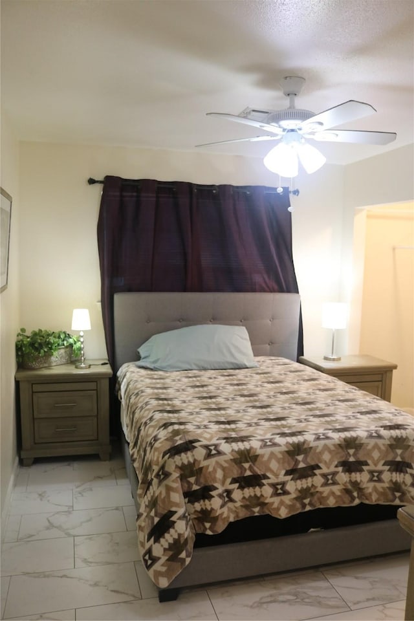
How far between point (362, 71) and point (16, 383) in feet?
9.51

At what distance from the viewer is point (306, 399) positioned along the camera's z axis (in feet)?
9.61

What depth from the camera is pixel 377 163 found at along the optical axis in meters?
4.12

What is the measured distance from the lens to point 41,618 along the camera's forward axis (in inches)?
80.6

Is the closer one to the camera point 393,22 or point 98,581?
point 393,22

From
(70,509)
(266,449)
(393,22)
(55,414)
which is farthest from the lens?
(55,414)

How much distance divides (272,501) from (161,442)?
56 centimetres

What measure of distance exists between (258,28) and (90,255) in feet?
8.06

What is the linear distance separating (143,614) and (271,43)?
246 cm

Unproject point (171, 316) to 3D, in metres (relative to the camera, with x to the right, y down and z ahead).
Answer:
(-0.29, 0.05, 4.05)

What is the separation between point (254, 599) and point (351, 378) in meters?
2.23

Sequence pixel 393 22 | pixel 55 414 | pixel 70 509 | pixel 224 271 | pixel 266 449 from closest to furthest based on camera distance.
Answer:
pixel 393 22 < pixel 266 449 < pixel 70 509 < pixel 55 414 < pixel 224 271

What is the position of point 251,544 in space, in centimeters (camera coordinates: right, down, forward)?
(20, 106, 224)

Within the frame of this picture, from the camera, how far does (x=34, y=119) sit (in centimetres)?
324

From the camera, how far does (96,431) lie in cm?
364

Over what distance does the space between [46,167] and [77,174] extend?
0.78ft

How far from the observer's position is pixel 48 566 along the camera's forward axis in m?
2.39

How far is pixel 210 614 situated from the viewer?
2.09 m

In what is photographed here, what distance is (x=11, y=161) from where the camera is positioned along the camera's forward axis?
131 inches

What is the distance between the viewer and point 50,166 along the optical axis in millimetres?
3869

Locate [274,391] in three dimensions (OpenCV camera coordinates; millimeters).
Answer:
(426, 512, 3109)

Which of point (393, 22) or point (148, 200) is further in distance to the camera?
point (148, 200)

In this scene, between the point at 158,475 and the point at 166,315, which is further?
the point at 166,315
